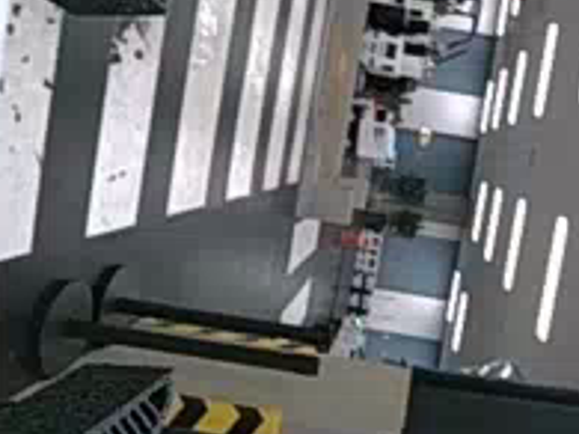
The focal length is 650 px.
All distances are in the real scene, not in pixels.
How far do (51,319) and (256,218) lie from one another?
2.738m

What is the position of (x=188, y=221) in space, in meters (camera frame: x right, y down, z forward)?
(-0.494, 0.018, 3.447)

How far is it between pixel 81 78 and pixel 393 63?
7.297 metres

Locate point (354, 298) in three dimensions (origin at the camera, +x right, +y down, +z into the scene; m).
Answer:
(1.448, 1.761, 14.036)

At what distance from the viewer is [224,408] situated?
7.396 feet

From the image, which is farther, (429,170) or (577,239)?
(429,170)

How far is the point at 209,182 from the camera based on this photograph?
12.081 ft

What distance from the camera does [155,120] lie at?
2.810m

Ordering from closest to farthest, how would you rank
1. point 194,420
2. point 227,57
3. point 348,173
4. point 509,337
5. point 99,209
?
point 194,420 → point 99,209 → point 227,57 → point 509,337 → point 348,173

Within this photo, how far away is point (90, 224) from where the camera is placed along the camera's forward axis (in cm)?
244.2

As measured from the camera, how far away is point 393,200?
13651mm

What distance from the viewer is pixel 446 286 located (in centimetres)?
1400.9

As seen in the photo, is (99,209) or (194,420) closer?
(194,420)

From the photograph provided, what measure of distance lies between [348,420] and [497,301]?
22.857 feet

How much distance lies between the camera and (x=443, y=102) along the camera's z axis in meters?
13.372

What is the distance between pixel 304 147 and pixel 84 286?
13.598 ft

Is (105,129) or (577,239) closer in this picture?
(105,129)

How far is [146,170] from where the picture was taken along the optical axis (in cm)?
282.3

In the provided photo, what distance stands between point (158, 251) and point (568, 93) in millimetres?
5211

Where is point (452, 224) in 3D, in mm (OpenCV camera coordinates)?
(3507, 164, 13522)

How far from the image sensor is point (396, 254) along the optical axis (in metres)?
14.284

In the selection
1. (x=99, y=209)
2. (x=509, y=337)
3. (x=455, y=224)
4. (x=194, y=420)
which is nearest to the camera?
(x=194, y=420)

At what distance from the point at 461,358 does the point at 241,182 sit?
7809 millimetres
